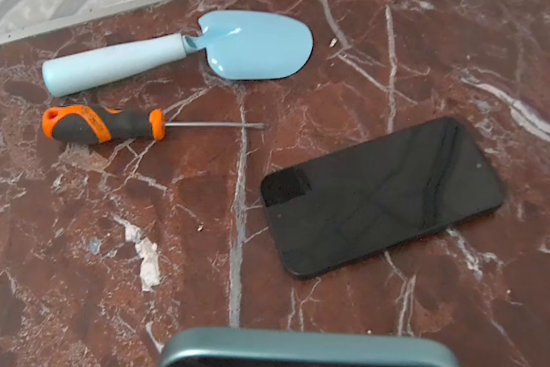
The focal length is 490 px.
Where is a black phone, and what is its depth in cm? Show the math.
Location: (385, 191)
Edge pixels: (270, 232), (484, 155)
Size in pixels = √((484 - 270)² + (232 - 155)²) = 227 px
True size ≈ 14.8 cm
Depth = focal length × true size / size in pixels = 490 × 14.8 / 227 = 31.9 cm
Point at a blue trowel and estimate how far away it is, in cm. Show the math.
Location: (259, 46)
Edge pixels: (46, 61), (312, 39)
Size in pixels = √((312 - 46)² + (61 - 39)²) = 267 px
True size ≈ 19.8 cm
Depth = focal length × true size / size in pixels = 490 × 19.8 / 267 = 36.3 cm
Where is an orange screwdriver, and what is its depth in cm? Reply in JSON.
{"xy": [89, 124], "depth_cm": 32.7}
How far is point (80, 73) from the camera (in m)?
0.353
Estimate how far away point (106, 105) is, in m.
0.361
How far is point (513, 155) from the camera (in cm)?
33.2
